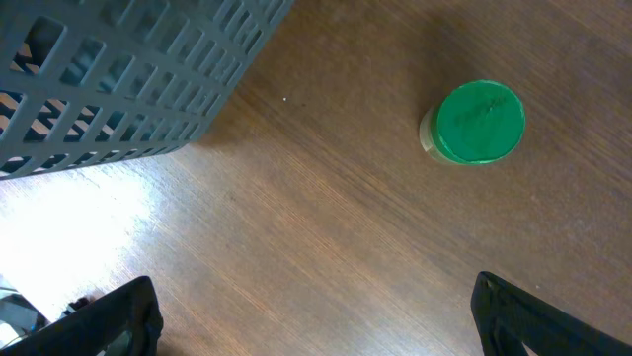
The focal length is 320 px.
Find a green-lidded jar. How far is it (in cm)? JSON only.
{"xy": [470, 129], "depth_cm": 25.3}
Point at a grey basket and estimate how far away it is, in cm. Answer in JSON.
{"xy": [123, 68], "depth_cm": 18.1}
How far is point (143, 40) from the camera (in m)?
0.178
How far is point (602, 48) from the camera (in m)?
0.312
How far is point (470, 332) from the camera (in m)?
0.341
